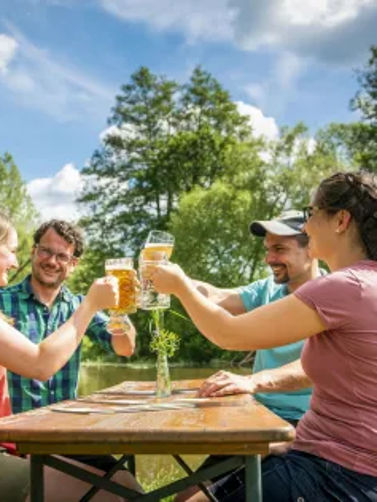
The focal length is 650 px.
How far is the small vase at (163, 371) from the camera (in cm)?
245.9
